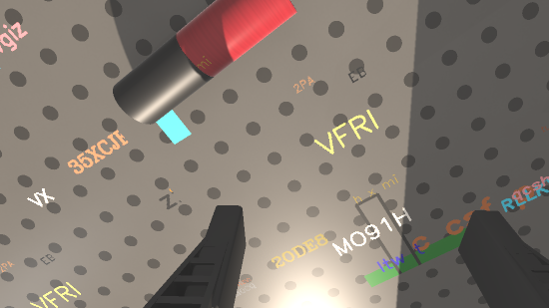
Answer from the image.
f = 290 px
alignment move for the battery at (206, 46)? Roughly is fine. Use a full sentence.
The gripper is lined up with the battery at (206, 46) once it moves 47 mm left and 55 mm up.
Shift the hand to face the point at (537, 43): how much over and up or down? Roughly is fine. Use a full sentence.
The end effector points straight at the point at (537, 43) after shifting 71 mm right and 51 mm up.
Say how the jaws should travel, in their own frame, to arrive at the point at (138, 10). Roughly is fine. Use a full sentence.
Seen from the gripper's frame, the fingertips reach the point at (138, 10) by moving 75 mm left, 63 mm up and 39 mm forward.
